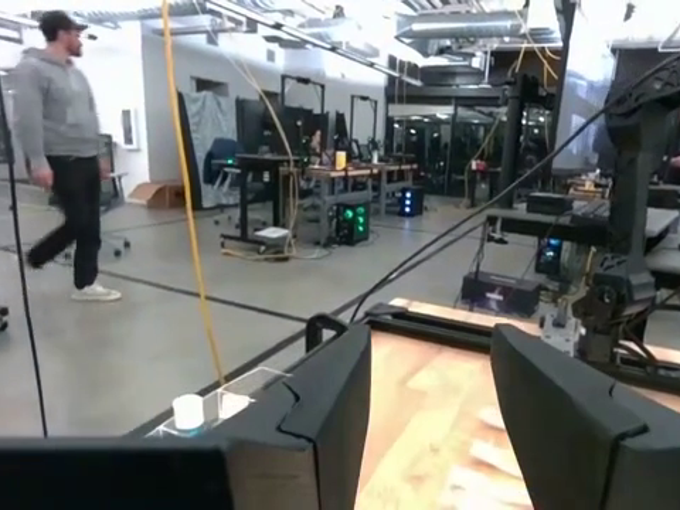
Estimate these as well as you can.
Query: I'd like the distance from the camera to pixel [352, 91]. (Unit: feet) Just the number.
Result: 18.9
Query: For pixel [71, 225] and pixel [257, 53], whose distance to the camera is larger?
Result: pixel [257, 53]
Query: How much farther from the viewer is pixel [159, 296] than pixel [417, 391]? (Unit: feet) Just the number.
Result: 9.2
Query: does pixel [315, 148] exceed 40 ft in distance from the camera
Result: No.
